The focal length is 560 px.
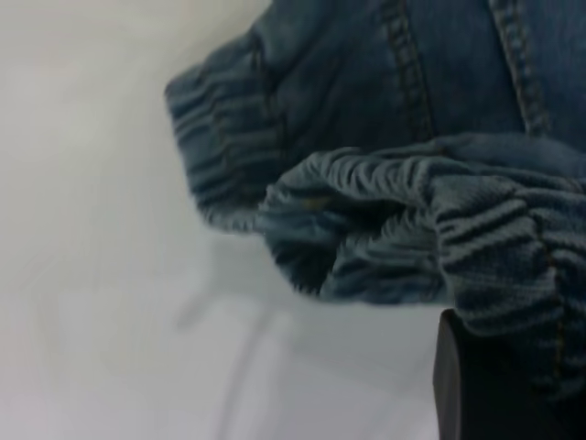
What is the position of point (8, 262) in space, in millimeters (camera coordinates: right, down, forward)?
(-142, 17, 278)

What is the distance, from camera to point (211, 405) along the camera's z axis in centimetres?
28.7

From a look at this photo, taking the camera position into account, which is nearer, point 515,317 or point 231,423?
point 515,317

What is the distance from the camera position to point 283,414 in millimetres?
287

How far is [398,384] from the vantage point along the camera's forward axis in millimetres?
281

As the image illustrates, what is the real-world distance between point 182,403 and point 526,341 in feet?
0.716

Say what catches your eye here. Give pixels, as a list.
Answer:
- waistband (412, 221)

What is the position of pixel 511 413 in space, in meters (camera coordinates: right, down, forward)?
(0.032, 0.028, 0.085)

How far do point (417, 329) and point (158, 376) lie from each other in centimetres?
13.2

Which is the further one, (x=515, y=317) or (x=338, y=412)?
(x=338, y=412)

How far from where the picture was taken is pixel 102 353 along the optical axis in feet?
0.938

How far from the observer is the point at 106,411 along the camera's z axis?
290mm

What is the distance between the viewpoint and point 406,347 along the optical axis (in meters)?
0.277

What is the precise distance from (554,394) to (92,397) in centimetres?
24.6

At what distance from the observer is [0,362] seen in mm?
285

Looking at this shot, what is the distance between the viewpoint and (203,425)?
0.288 metres
